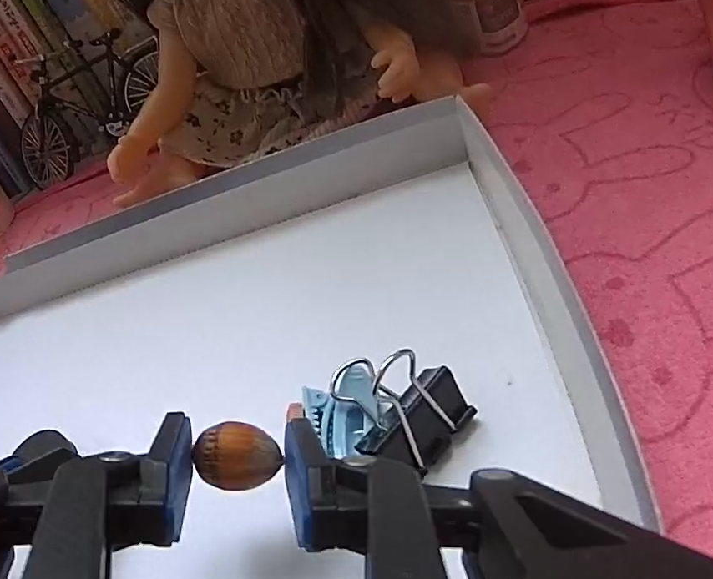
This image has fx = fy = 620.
am i right that the spot at (453,207) is further from camera than the blue hair clip
Yes.

What distance separates the spot at (660,283) from the camera?
Roughly 202 millimetres.

Depth-wise, which is further back, the spot at (233,216) or the spot at (616,276)?
The spot at (233,216).

